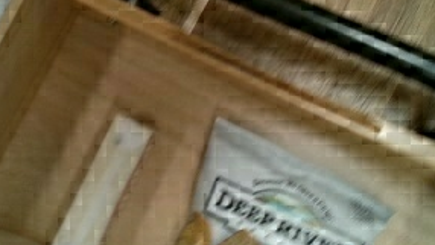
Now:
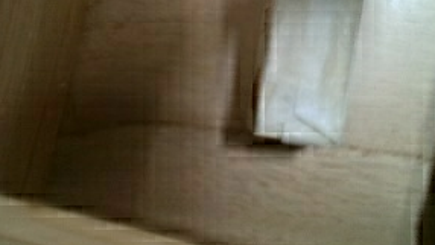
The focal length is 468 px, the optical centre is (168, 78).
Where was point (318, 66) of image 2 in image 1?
[83, 233]
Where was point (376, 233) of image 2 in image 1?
out of view
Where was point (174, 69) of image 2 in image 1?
[34, 206]
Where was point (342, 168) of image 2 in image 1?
out of view
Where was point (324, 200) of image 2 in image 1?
out of view
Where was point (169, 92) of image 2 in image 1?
[29, 218]
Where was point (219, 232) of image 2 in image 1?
out of view
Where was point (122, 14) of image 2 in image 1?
[17, 169]
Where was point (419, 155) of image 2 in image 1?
out of view
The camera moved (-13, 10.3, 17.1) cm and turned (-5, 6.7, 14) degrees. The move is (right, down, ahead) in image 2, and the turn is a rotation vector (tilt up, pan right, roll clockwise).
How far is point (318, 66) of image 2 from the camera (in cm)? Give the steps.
Same point in image 1: (83, 233)
Lens distortion: small
With the camera's turn undone = (83, 233) rotated by (5, -6.7, -14) degrees = (64, 215)
Parallax in x = 64 - 318 = -254 px
Pixels from centre = 64 - 168 = -104 px
Depth = (focal length * move right - pixels from centre * move ahead) / parallax = (468 * (-13) - (-104) * 17.1) / (-254) = (-6084 - (-1778.4)) / (-254) = -4305.6 / (-254) = 17.0 cm
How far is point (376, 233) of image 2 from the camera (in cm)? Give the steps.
Same point in image 1: out of view, so can't triangulate
Estimated depth: about 19.7 cm
